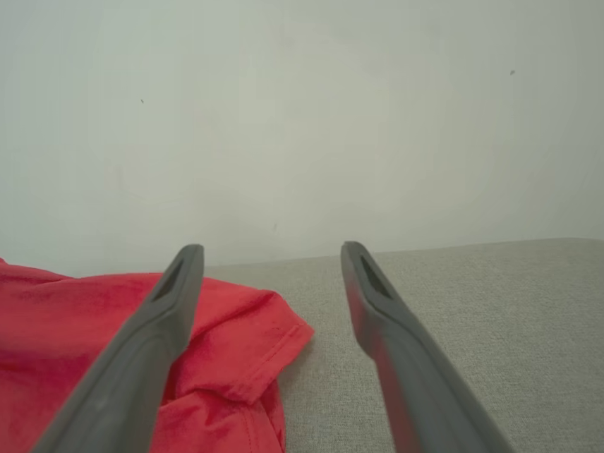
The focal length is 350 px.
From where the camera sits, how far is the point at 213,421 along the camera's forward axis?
0.21 m

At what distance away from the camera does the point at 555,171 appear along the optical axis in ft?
1.77

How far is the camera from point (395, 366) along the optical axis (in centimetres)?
7.3

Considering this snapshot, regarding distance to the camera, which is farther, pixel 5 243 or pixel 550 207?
pixel 5 243

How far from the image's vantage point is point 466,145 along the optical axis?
0.54 meters

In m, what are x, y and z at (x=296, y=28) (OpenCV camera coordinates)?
(-0.008, -0.288, 0.516)

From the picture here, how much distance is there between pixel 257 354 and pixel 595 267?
36.8 cm

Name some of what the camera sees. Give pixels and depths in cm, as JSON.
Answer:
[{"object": "garment", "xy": [45, 330], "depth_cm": 25.5}]

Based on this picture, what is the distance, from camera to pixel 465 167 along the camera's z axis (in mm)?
554

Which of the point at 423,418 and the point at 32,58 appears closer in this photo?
the point at 423,418

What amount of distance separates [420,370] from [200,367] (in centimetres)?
20.4

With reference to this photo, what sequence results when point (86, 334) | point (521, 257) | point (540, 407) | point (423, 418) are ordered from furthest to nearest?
point (521, 257), point (86, 334), point (540, 407), point (423, 418)

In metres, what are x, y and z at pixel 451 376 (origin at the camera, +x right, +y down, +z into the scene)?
(0.029, 0.030, 0.068)

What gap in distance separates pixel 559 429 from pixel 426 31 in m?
0.49

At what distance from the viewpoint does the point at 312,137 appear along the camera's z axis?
56.4 cm

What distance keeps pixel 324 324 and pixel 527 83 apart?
0.46 m

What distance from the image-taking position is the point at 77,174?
0.63 meters

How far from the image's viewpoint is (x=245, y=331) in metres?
0.26
